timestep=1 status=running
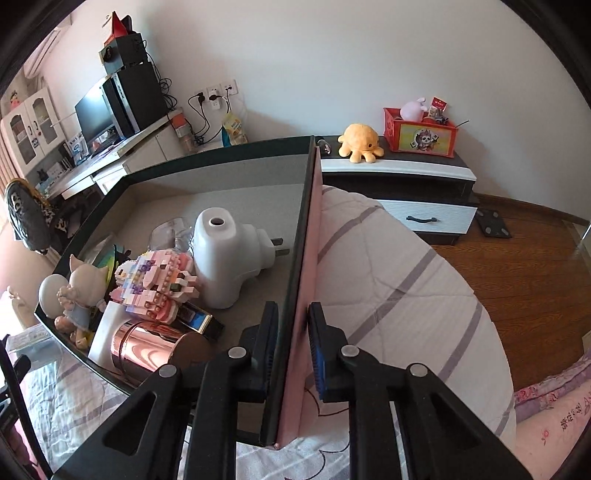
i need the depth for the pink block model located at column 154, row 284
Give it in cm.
12.4cm
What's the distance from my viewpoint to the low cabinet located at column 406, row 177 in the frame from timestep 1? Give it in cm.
80.1cm
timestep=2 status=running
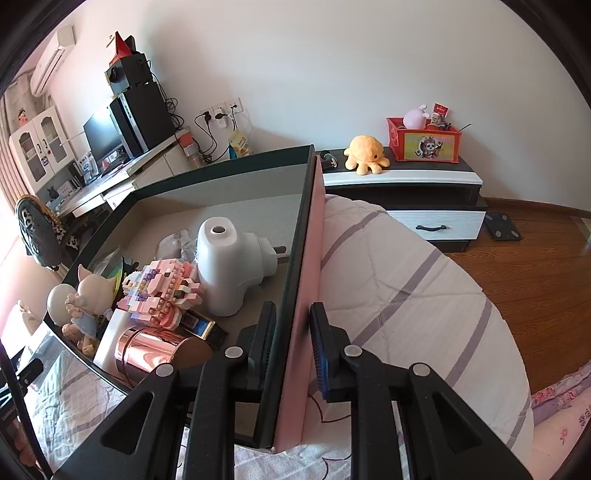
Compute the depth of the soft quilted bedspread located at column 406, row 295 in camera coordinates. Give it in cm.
13.4cm
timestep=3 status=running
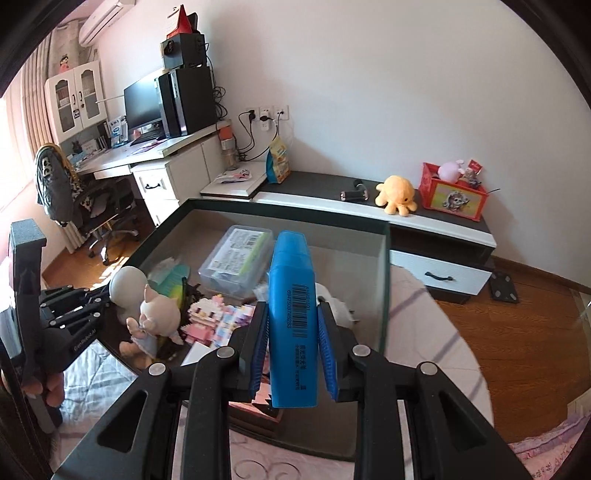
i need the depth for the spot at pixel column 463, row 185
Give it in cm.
80.6cm
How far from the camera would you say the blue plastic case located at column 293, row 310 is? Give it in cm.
10.5cm
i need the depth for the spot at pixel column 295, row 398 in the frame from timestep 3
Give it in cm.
9.1cm
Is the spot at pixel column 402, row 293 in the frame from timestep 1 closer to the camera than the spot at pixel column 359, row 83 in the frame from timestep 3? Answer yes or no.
yes
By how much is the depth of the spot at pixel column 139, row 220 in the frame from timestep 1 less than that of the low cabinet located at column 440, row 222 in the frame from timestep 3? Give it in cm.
58.4cm
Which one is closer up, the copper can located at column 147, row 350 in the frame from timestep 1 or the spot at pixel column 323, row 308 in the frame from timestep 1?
the copper can located at column 147, row 350 in the frame from timestep 1
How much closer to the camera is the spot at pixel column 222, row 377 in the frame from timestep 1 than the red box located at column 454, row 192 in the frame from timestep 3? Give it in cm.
75.0cm
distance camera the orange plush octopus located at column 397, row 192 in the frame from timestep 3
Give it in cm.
85.4cm
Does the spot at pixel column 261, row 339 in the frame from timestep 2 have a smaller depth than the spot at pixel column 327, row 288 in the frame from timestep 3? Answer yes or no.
yes
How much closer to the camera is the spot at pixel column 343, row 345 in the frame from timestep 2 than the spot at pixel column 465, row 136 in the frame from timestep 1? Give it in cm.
77.9cm
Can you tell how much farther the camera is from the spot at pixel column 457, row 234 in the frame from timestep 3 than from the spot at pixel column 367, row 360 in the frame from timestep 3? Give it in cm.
70.9cm
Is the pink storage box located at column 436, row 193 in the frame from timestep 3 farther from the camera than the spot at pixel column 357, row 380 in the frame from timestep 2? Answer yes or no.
yes
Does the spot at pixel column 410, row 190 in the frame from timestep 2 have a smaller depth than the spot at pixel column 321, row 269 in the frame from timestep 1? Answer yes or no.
no
